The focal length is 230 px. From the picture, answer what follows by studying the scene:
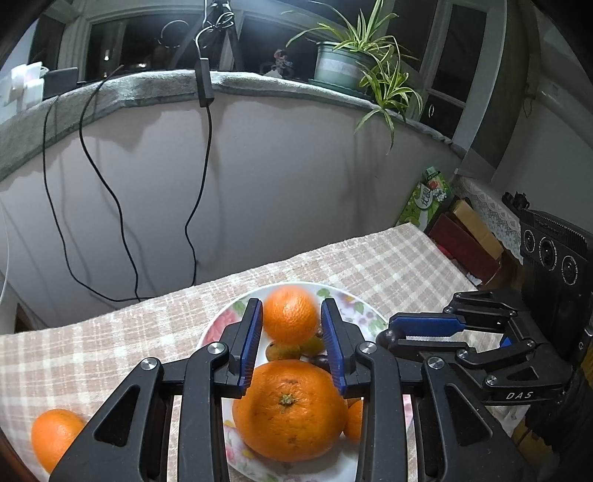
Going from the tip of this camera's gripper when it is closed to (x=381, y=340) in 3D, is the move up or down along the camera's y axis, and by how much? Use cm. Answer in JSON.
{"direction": "down", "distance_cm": 2.7}

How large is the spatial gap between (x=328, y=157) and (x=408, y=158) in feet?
1.105

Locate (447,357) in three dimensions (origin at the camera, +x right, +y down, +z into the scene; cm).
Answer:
(9.3, 6.6, 10.1)

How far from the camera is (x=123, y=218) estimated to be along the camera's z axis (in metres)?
0.285

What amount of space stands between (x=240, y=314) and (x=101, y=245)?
0.301 metres

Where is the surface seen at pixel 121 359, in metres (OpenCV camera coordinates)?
(-0.148, 0.098, 0.138)

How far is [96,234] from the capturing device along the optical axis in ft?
0.871

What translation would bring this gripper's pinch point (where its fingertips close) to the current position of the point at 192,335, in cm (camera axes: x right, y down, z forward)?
(-8.8, 4.5, 4.8)

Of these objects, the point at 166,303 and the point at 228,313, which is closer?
the point at 228,313

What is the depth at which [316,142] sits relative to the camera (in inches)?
15.56

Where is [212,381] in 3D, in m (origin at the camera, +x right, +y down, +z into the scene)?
(-0.026, 0.044, 0.062)

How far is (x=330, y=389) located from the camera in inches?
4.51

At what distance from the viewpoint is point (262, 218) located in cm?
45.6

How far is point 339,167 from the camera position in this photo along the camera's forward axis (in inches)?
18.64

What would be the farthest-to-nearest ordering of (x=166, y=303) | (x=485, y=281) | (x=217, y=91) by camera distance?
(x=485, y=281) > (x=217, y=91) > (x=166, y=303)

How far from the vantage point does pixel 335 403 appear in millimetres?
110

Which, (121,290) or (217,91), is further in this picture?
(121,290)

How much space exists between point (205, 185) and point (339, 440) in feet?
1.214

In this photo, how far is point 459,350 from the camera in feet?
0.326

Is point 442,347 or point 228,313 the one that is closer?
point 442,347

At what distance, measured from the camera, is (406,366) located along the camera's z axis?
0.069 metres

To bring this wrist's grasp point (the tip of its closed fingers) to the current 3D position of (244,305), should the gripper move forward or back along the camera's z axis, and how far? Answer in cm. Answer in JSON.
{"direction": "forward", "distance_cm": 5.1}

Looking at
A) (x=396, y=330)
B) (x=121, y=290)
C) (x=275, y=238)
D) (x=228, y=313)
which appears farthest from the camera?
(x=275, y=238)

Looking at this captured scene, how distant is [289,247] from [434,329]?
0.449 metres

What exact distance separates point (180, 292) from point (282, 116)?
0.297 m

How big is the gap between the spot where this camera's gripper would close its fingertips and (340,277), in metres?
0.154

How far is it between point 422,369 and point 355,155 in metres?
0.489
